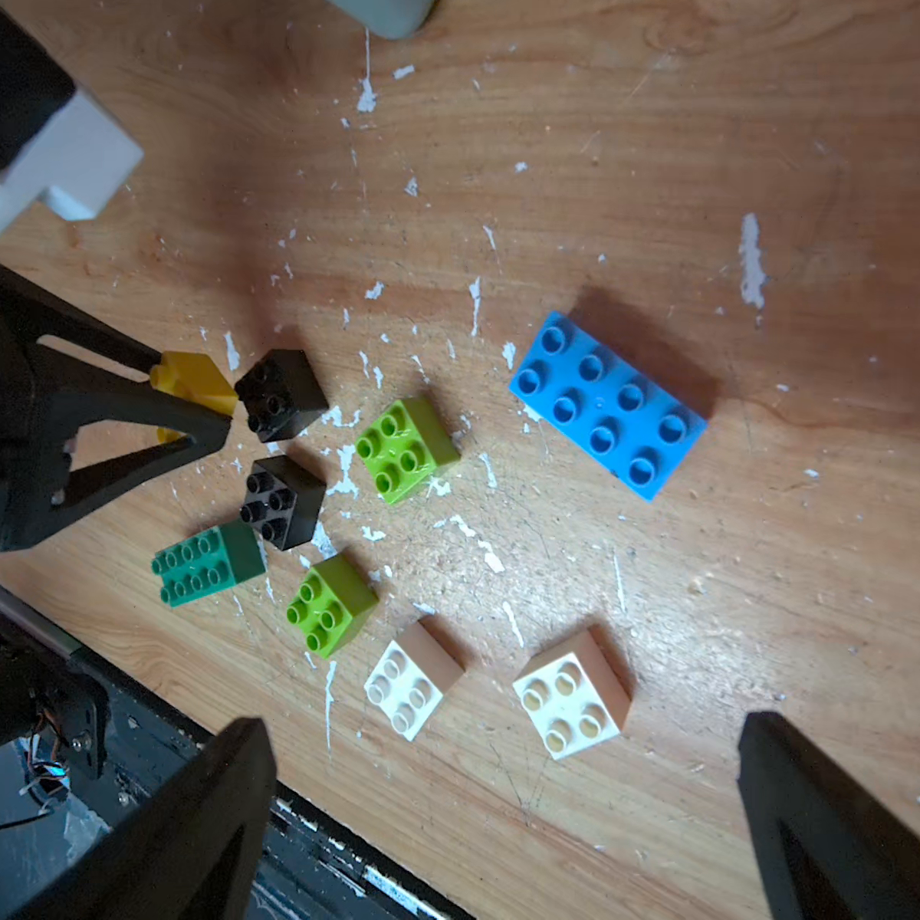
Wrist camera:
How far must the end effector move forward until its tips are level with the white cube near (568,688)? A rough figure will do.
roughly 0.07m
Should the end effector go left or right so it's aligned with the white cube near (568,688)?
right
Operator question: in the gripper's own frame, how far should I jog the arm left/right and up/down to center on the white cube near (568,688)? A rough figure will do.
0.02m right, 0.07m down
